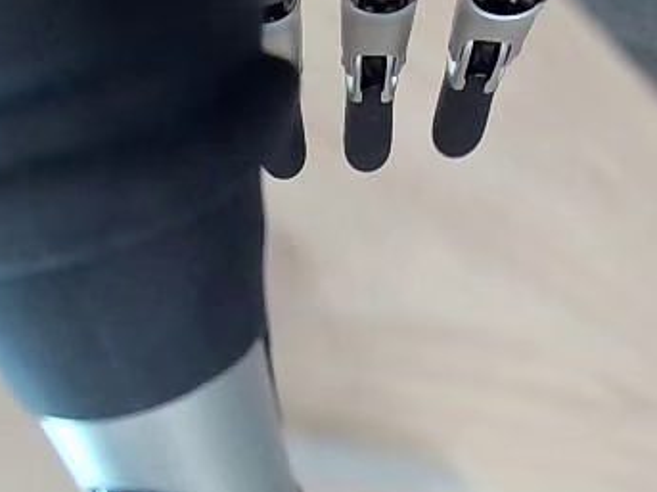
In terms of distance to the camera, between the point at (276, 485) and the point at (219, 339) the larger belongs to the point at (276, 485).
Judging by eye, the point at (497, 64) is 13 cm from the camera.
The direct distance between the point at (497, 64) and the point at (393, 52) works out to 2 cm.
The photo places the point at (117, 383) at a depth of 7 cm.
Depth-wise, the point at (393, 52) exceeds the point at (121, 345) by 7 cm.
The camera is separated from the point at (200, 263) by 7 cm.
